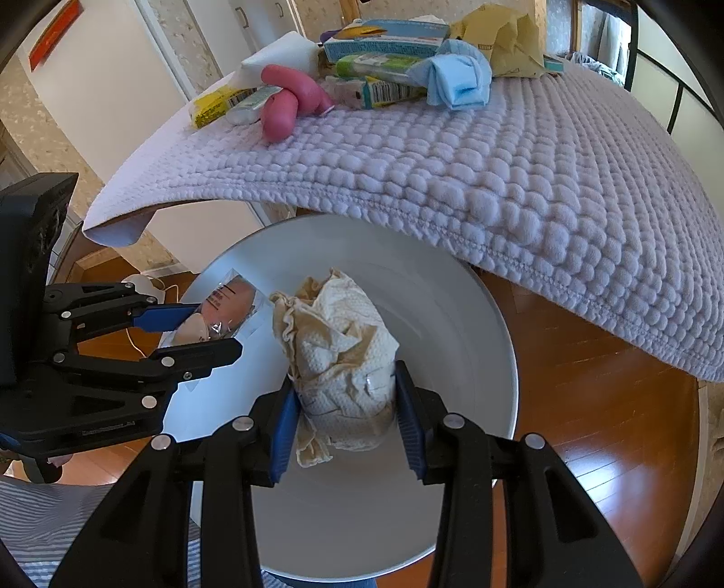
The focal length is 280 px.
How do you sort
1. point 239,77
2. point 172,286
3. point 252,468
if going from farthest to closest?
1. point 172,286
2. point 239,77
3. point 252,468

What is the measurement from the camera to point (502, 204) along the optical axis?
9.6cm

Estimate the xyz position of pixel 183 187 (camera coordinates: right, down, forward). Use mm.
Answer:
(-117, -83, 158)

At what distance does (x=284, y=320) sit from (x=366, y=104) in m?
0.147

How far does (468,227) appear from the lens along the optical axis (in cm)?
10.3

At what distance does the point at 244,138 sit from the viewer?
0.165 m

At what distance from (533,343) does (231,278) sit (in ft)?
3.086

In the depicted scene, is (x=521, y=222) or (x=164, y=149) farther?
(x=164, y=149)

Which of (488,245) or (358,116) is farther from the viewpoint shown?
(358,116)

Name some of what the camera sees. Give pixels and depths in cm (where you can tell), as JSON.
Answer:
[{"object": "crumpled brown paper bag", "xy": [506, 40]}, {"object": "blue face mask", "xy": [457, 76], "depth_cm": 11.1}, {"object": "wooden floor", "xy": [588, 429]}, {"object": "crumpled beige paper towel", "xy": [340, 343], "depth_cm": 9.1}]

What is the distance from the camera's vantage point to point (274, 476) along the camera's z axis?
0.209ft

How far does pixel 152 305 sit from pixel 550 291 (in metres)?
0.217

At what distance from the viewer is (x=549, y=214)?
9.0 centimetres

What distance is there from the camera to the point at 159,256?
4.163 feet

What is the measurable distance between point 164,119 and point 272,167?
0.833 metres

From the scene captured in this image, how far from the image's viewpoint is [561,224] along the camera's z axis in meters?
0.088

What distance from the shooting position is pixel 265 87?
0.594ft

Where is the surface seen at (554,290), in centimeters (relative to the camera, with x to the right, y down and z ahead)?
(8.8, -0.6, 9.6)
